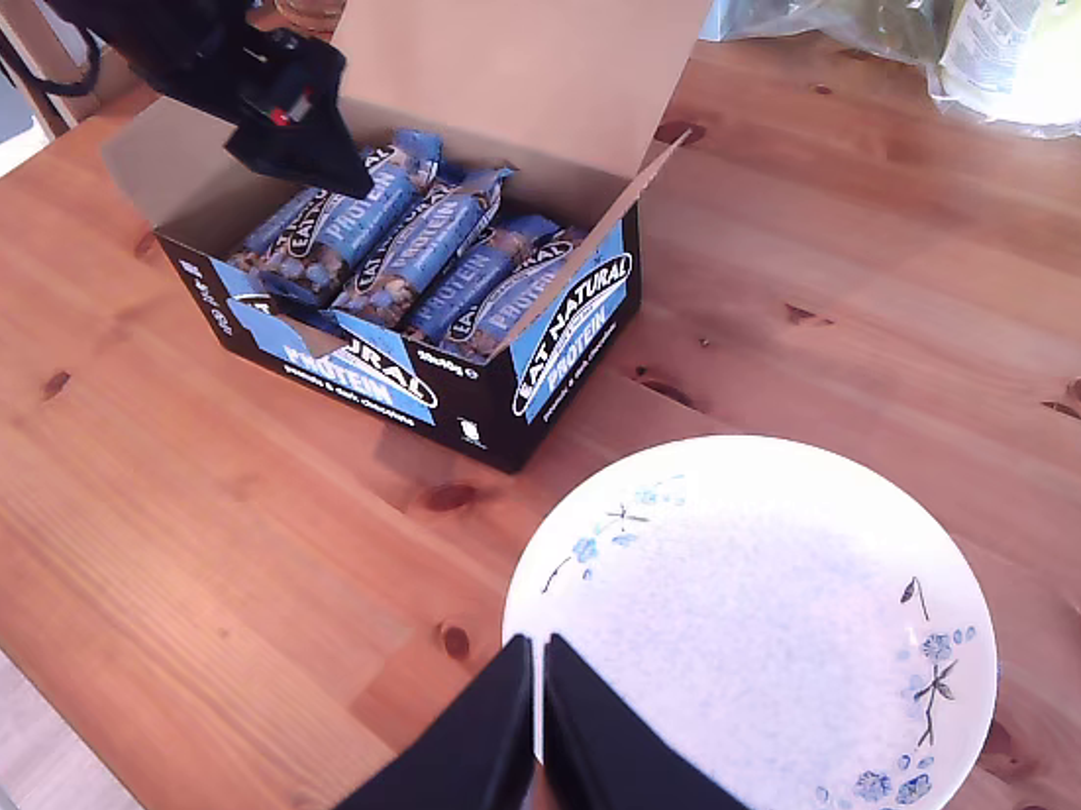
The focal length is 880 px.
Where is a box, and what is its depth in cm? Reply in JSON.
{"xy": [542, 87], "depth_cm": 48.4}
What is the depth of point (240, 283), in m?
0.473
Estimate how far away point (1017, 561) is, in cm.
39.9
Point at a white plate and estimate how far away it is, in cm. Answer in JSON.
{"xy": [781, 612], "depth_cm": 39.3}
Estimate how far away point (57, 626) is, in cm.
46.2
